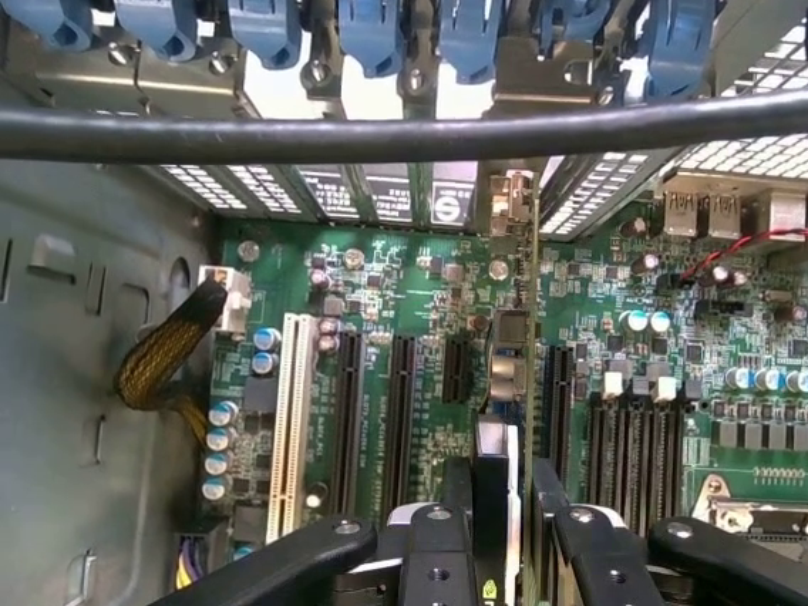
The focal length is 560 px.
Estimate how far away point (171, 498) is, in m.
0.207
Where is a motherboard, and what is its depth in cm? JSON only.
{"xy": [710, 337], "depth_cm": 23.0}
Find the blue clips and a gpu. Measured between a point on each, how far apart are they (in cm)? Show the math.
Blue clips: pixel (370, 27), depth ≈ 10.5 cm
Gpu: pixel (509, 359), depth ≈ 15.7 cm
Gap in the image plane ≈ 7.2 cm
Depth gap = 15.7 − 10.5 = 5.2 cm
Distance = √(gap in the image plane² + depth gap²) = √(7.2² + 5.2²) = 8.9 cm
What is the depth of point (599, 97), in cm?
11.9
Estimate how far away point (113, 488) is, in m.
0.169
